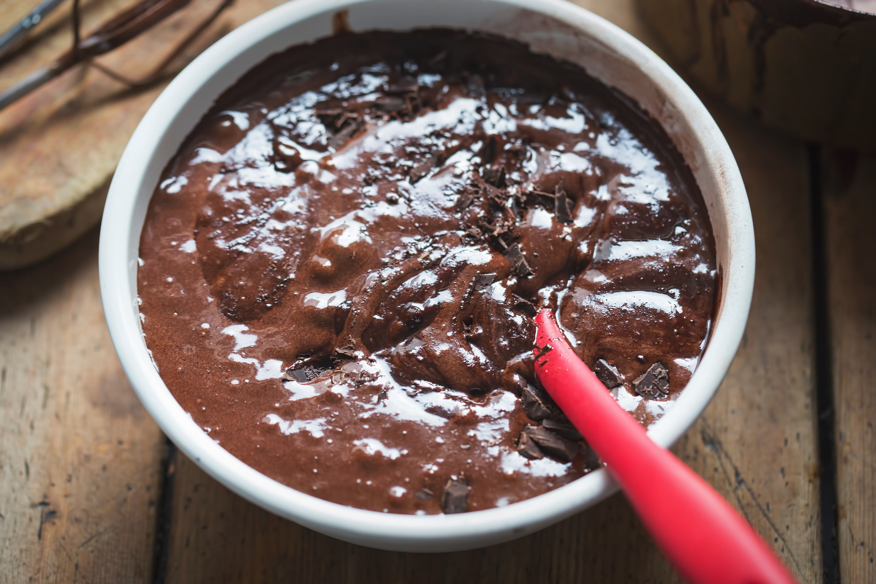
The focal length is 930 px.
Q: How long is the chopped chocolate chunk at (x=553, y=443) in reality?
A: 1.8 centimetres end to end.
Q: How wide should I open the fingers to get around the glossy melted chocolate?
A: The glossy melted chocolate: about 19.8 centimetres.
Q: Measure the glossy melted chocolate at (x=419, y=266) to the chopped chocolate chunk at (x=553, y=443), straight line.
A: Straight line: 7.7 centimetres.
